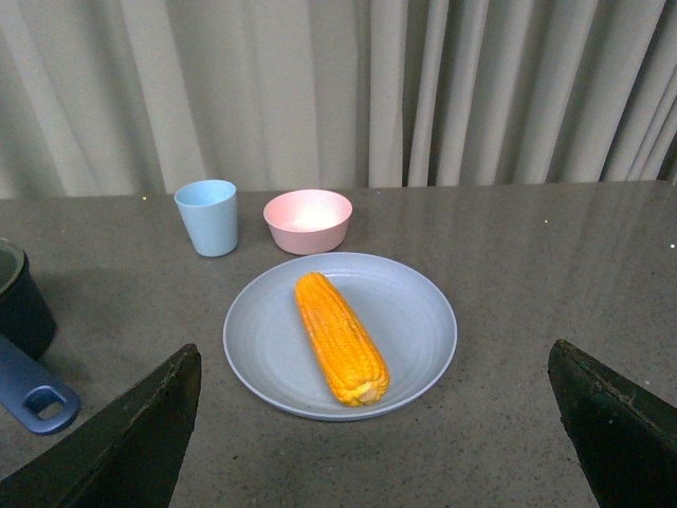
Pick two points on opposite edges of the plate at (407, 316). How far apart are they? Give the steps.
Physical size ~ 21.9 cm
Edges: (223, 337), (456, 337)
Size in the image = 456 - 223 = 233 px
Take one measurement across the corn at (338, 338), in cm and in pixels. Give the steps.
Physical size ~ 4.9 cm
Edges: (314, 351), (363, 326)
Size in the image = sqrt((363 - 314)**2 + (351 - 326)**2) = 55 px
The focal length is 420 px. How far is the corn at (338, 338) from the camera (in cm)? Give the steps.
Depth = focal length * physical size / size in the image = 420 * 4.9 / 55 = 37.4 cm
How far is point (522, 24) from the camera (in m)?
0.59
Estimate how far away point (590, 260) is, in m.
0.55
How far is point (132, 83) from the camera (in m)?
0.64
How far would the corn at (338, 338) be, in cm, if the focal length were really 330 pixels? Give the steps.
Depth = focal length * physical size / size in the image = 330 * 4.9 / 55 = 29.4 cm
